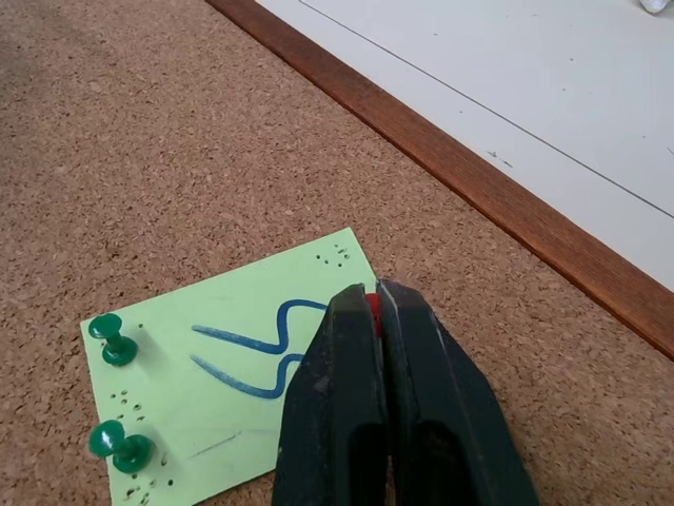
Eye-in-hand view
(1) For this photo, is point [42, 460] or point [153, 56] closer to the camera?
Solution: point [42, 460]
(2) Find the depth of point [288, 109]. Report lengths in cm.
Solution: 15.7
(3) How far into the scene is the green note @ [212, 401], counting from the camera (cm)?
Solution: 9.7
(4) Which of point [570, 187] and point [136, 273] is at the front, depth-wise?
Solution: point [136, 273]
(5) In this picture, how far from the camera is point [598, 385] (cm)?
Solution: 10.3
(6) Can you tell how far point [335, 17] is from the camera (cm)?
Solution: 22.3
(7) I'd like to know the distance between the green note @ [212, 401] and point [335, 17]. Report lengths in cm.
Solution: 20.8
